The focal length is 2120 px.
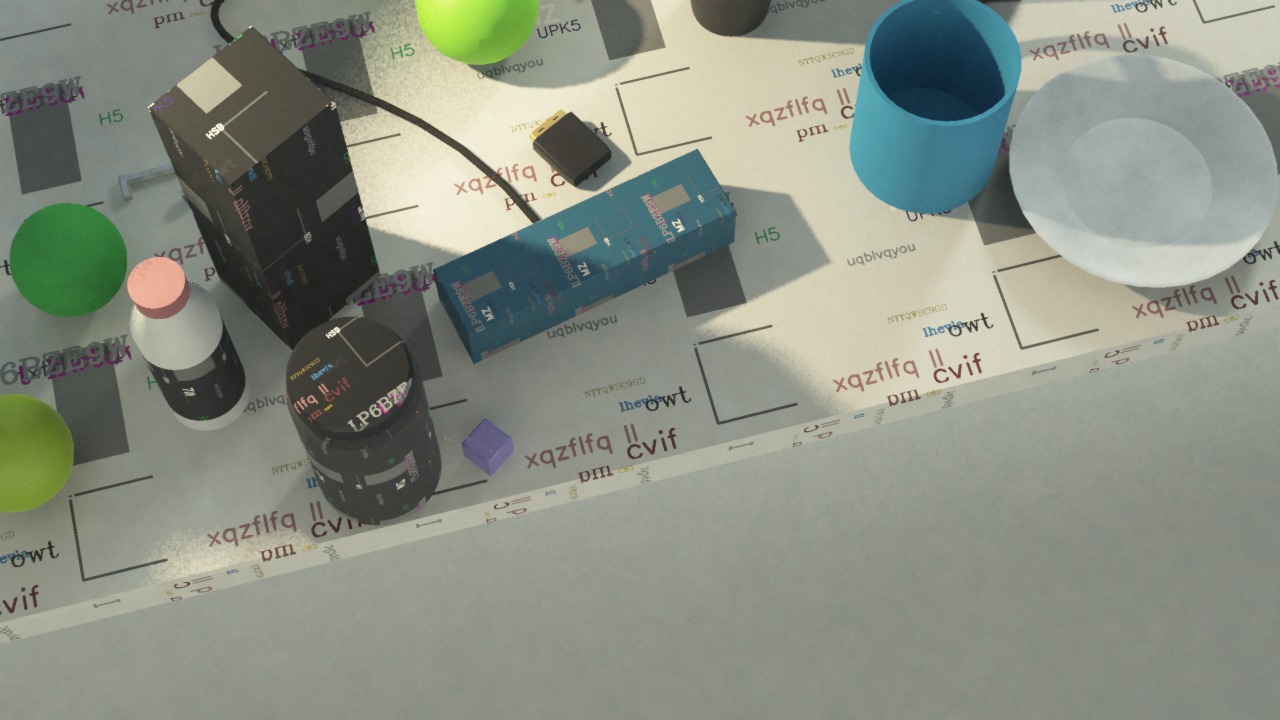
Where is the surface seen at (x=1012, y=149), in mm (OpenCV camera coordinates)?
(225, -127, 1279)

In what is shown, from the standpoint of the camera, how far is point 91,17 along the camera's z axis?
1.349 meters

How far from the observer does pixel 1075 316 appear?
1256 millimetres

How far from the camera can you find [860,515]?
185.3 centimetres

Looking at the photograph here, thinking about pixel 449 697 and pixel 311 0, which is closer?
pixel 311 0

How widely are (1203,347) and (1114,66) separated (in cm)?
67.1

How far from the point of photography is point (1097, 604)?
1.818m

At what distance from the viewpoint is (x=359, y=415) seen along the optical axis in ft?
3.554

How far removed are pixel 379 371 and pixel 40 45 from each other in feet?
1.323

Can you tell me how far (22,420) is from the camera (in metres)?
1.169

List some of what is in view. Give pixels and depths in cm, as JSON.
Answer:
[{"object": "ball", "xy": [68, 260], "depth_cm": 120.7}, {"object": "bottle", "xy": [186, 346], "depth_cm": 113.5}]

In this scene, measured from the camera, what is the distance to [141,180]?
129.6 centimetres

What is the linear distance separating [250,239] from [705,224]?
0.271 meters

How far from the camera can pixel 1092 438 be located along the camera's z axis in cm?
188.1

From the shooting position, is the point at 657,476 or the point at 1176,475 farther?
the point at 1176,475

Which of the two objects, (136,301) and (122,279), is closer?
(136,301)

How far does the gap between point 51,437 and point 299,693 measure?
0.661m

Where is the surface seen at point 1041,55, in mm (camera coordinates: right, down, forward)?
(252, -191, 1332)
